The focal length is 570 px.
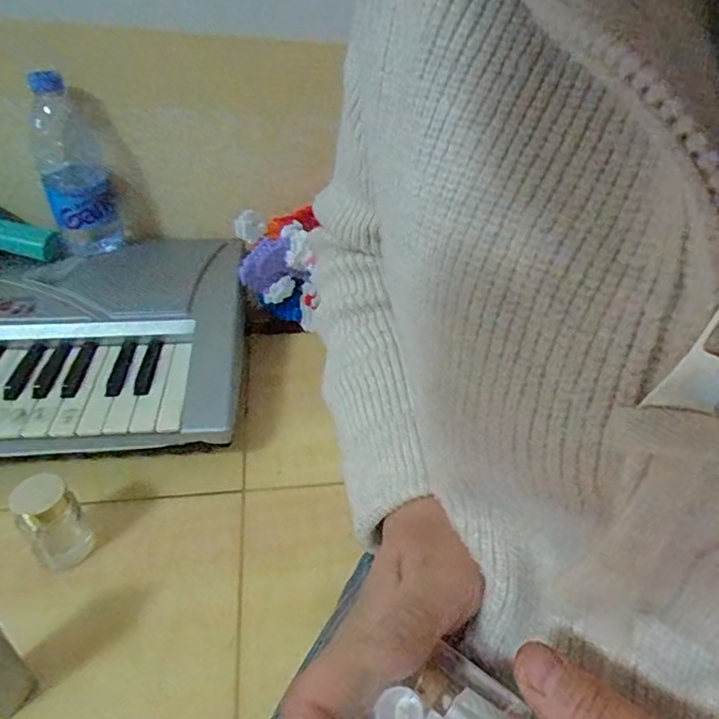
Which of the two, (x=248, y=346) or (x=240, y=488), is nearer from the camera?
(x=240, y=488)

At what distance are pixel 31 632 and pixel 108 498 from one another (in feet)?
0.411

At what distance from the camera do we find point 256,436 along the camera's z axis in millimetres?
592

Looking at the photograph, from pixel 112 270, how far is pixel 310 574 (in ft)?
1.480

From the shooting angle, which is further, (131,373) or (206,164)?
(206,164)

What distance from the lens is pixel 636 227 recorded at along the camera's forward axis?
12.0 centimetres

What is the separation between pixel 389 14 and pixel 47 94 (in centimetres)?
56.4

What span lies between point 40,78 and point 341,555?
0.565m

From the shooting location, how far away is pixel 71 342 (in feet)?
1.953

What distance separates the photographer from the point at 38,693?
1.299 ft

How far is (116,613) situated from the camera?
1.447 feet

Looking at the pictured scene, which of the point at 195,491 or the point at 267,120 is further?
the point at 267,120

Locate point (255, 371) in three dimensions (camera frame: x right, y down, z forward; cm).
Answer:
(-12.2, 1.4, 66.5)

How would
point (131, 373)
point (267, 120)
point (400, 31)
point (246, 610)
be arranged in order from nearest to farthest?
point (400, 31) → point (246, 610) → point (131, 373) → point (267, 120)

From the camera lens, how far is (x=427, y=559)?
0.218 metres

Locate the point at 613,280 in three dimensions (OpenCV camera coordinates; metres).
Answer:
(0.055, -0.017, 0.123)

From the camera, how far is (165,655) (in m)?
0.419

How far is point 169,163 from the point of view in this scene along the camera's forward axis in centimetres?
72.7

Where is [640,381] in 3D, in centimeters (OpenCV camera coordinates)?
(5.7, 0.5, 11.5)

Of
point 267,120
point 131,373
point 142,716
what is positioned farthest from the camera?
point 267,120

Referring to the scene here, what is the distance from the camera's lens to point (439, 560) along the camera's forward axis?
217mm

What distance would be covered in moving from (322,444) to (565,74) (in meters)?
0.478

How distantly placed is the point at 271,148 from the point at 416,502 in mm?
570
